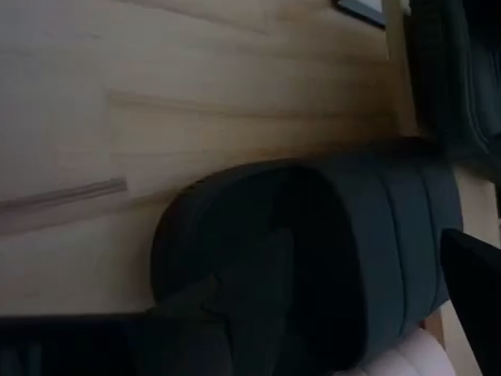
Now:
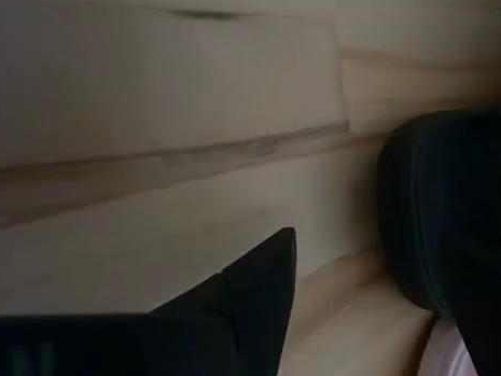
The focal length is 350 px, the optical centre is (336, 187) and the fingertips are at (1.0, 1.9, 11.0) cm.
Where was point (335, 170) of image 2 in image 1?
[107, 236]
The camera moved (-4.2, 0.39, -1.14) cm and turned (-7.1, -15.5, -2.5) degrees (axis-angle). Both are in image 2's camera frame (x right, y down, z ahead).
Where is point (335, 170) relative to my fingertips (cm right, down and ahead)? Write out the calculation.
Match in image 1: (107, 236)
Lens distortion: small
Without the rotation = (107, 236) rotated by (7.1, 15.5, 2.5) degrees = (225, 182)
Disparity in x = 225 - 335 = -110 px
Pixels from centre = 225 - 336 = -111 px
Depth = (focal length * move right - pixels from centre * move ahead) / disparity = (350 * (-4.2) - (-111) * (-1.14)) / (-110) = (-1470 - 126.54) / (-110) = -1596.54 / (-110) = 14.5 cm
Right of the camera = (x - centre x) * depth / focal length = (335 - 336) * 14.5 / 350 = 0.0 cm
Down from the camera = (y - centre y) * depth / focal length = (170 - 187) * 14.5 / 350 = -0.7 cm
From the fingertips = (right, down, depth) - fingertips = (0.0, -0.7, 14.5) - (1.0, 1.9, 11.0) = (-1.0, -2.6, 3.5) cm
Is that point where the fingertips would close? no
